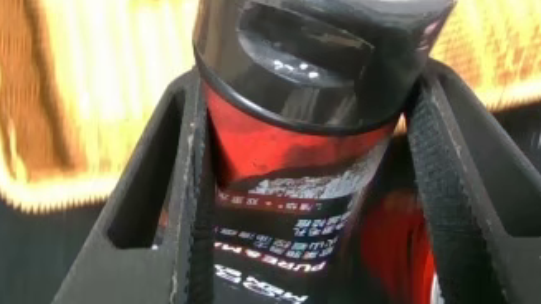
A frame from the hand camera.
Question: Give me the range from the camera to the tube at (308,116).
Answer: ~0.098 meters

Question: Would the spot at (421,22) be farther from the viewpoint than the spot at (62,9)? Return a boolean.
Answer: false

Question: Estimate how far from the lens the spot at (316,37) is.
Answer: ~0.089 meters

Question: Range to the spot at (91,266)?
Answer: ~0.079 meters

